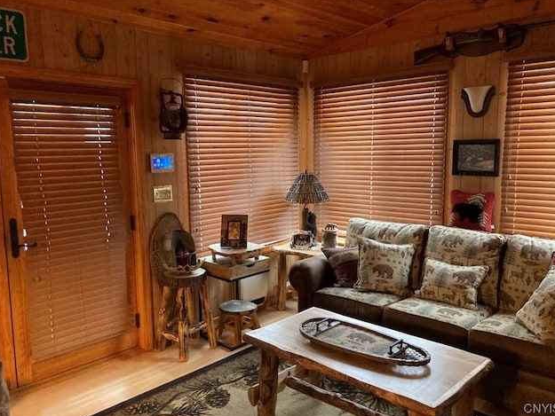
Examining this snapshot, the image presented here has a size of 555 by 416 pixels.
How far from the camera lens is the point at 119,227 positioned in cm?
338

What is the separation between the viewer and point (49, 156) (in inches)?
117

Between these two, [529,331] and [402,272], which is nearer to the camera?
[529,331]

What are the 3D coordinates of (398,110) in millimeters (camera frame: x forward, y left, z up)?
(3946, -1080, 873)

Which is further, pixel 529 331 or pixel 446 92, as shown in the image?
pixel 446 92

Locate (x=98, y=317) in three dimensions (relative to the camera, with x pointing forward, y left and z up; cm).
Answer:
(332, 134, -83)

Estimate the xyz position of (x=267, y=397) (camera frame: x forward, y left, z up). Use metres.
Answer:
(2.48, 0.05, -1.07)

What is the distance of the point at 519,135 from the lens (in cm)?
329

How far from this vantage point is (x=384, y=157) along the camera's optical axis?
4075mm

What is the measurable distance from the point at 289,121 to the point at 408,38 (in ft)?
4.45

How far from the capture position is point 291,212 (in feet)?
15.3

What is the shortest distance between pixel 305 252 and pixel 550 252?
1.88m

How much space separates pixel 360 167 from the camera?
4255 mm

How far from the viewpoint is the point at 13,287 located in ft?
9.44

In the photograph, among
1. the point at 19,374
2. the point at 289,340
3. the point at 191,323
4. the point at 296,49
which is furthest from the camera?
the point at 296,49

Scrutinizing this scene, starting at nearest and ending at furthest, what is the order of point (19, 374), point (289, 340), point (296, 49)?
point (289, 340) < point (19, 374) < point (296, 49)

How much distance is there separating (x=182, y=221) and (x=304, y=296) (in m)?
1.18

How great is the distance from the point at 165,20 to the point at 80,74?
28.0 inches

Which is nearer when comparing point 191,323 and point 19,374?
point 19,374

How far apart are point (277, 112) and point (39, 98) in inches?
85.0

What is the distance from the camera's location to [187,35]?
350 cm

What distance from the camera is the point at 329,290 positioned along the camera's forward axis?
135 inches

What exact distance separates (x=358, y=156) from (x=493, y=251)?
5.27 ft
